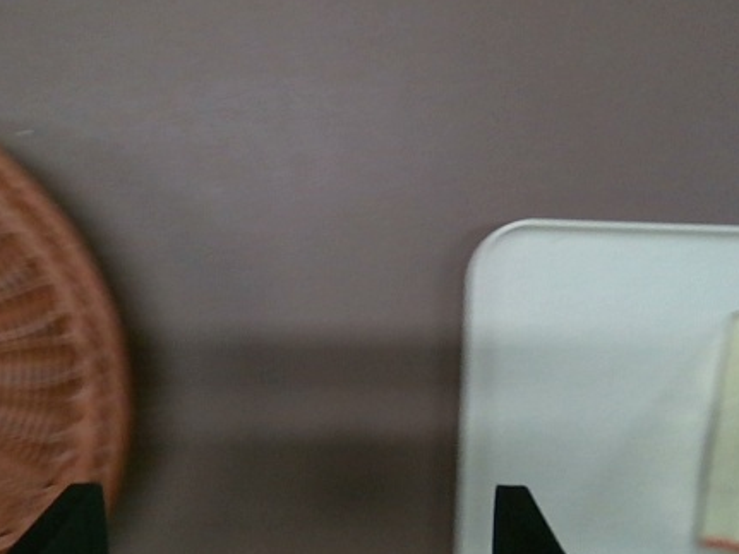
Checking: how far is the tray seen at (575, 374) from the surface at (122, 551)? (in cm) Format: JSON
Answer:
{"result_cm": 27.4}
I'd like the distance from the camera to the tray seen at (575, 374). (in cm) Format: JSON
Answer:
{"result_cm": 38.3}
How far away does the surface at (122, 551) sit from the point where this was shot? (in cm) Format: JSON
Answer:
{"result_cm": 36.7}
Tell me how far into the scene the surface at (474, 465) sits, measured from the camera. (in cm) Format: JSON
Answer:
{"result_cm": 38.1}
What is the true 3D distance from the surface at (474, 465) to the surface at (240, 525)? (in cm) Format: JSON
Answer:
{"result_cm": 13.7}
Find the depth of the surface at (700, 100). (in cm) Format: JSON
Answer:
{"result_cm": 38.1}
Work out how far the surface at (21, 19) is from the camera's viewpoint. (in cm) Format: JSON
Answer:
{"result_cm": 34.3}
